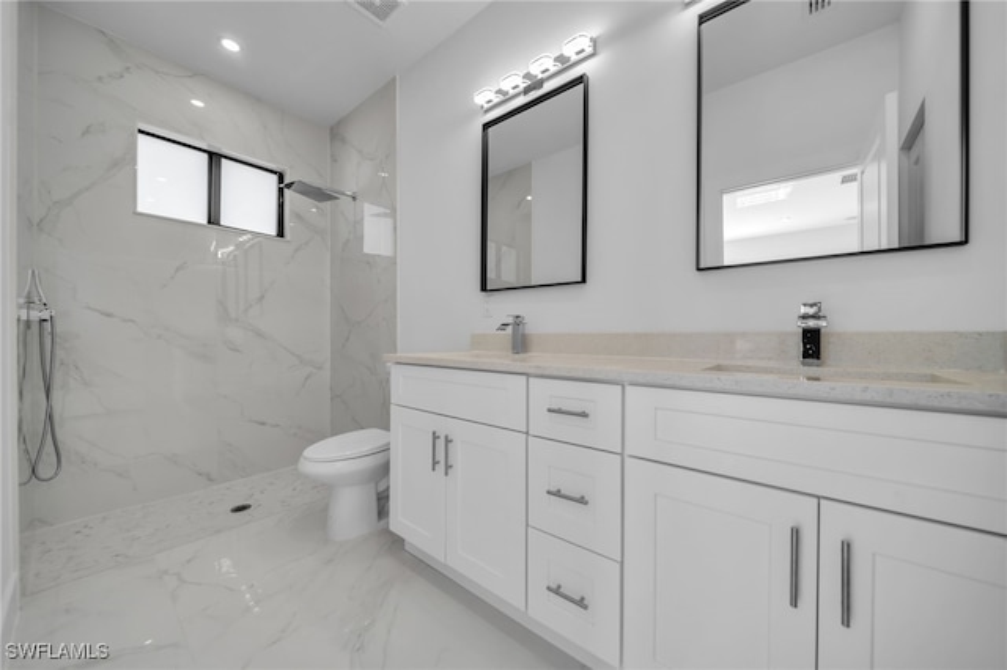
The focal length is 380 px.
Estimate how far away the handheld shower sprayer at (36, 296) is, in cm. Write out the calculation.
Edge pixels: (35, 270), (35, 322)
Real span ≈ 25.5 cm
Span in the image = 322 - 270 = 52 px
Depth = focal length × real span / span in the image = 380 × 25.5 / 52 = 186.3 cm
